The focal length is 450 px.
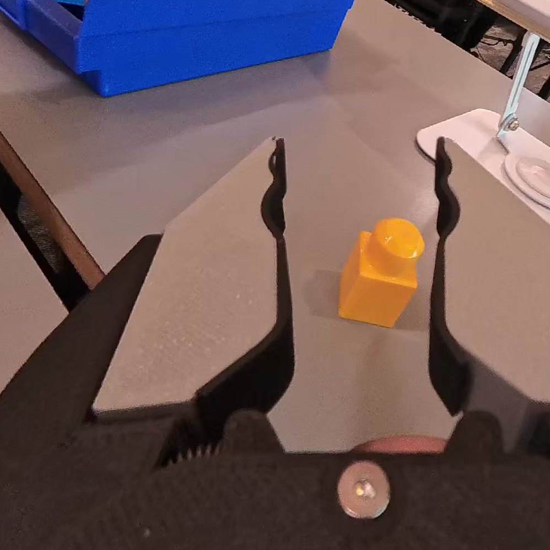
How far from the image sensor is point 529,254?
81 millimetres

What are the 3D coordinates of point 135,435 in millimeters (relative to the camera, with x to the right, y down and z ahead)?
(-17, 19, 69)

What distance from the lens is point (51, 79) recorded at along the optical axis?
326 mm

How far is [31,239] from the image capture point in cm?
26.0

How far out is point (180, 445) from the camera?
0.232 feet

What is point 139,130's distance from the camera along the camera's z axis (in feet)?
1.019

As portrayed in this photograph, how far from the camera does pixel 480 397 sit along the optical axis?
6.9 cm

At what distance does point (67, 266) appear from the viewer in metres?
0.251

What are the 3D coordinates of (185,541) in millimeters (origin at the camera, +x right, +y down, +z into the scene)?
(-8, 26, 55)

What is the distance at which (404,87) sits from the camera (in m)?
0.445

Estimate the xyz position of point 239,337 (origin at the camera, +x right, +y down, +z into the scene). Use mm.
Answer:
(-5, 8, 77)

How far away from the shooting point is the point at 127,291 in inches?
3.46
